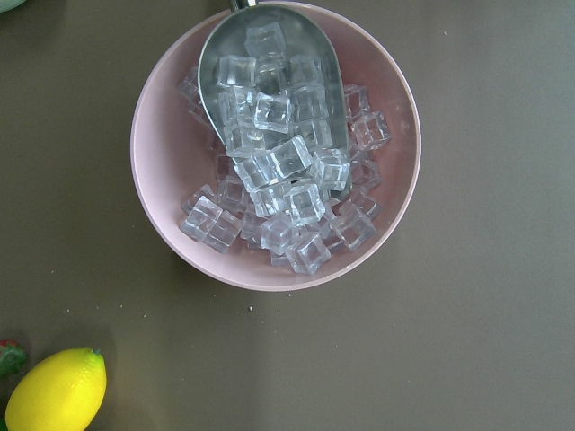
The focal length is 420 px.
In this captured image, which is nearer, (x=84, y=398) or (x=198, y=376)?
(x=84, y=398)

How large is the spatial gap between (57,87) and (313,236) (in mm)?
290

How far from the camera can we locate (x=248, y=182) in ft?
0.98

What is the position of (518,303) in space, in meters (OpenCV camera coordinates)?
(0.203, 0.079, 0.367)

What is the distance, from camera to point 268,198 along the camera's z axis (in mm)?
297

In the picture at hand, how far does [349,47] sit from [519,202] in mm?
207

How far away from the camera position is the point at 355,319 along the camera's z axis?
1.226ft

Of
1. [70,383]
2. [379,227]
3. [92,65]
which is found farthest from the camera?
[92,65]

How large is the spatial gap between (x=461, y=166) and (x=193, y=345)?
29.2 centimetres

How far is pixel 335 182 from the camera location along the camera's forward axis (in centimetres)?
29.2

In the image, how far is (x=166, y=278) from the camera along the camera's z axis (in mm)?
384

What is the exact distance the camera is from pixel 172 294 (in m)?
0.38

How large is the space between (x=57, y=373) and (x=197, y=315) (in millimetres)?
119

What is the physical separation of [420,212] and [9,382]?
412mm

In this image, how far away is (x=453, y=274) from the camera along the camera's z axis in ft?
1.22

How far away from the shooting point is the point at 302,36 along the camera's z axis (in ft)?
0.94

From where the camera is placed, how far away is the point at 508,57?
373mm

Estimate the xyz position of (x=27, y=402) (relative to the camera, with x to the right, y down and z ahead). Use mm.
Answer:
(-205, 148, 324)

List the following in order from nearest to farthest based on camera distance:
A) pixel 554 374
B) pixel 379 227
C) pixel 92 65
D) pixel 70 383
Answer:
pixel 379 227 → pixel 70 383 → pixel 554 374 → pixel 92 65

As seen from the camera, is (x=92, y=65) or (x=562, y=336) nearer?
(x=562, y=336)

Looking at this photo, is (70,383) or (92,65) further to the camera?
(92,65)

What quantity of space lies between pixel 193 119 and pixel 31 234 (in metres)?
0.20

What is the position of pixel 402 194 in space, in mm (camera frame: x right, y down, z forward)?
(79, -14, 289)
